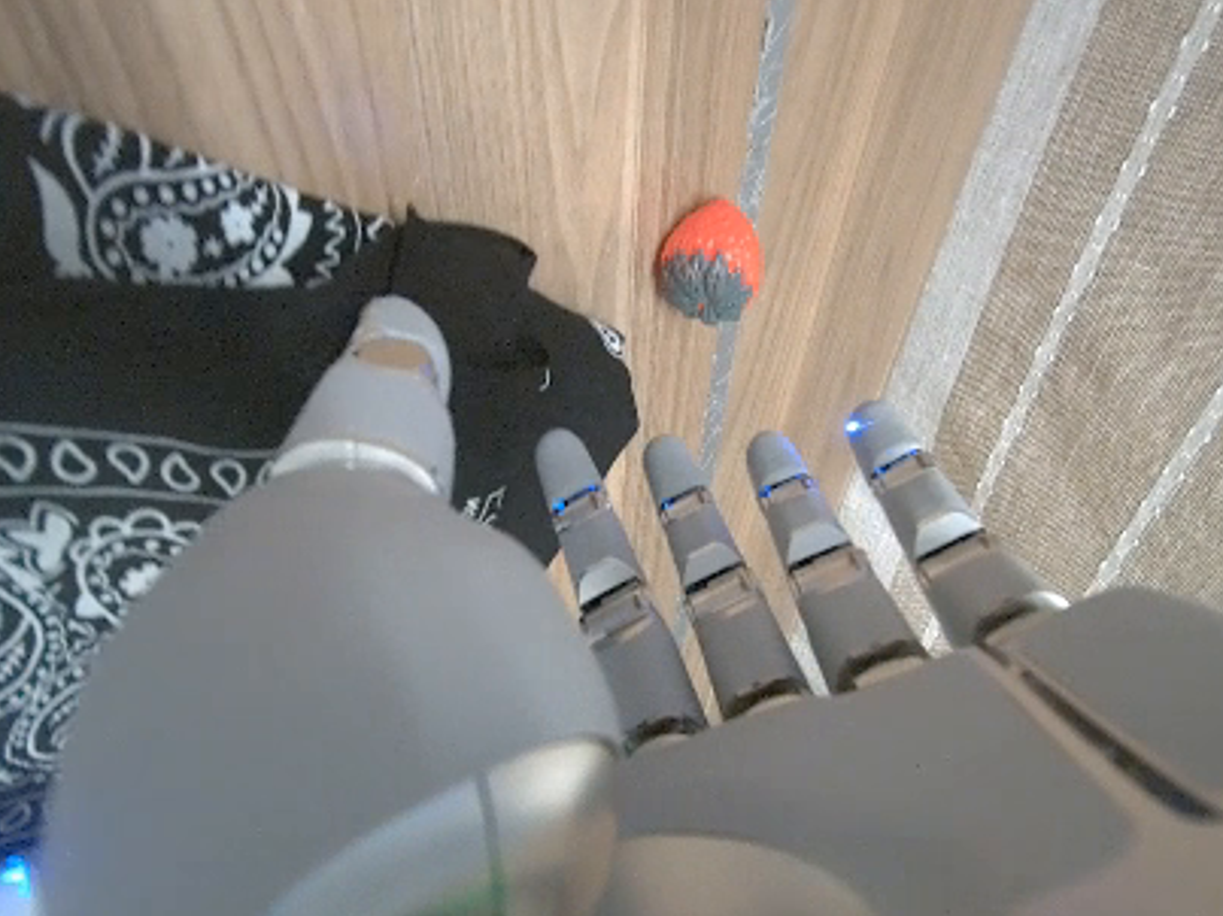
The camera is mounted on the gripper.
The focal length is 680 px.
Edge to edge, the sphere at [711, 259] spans 4 centimeters.
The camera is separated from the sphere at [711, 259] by 26 centimeters.
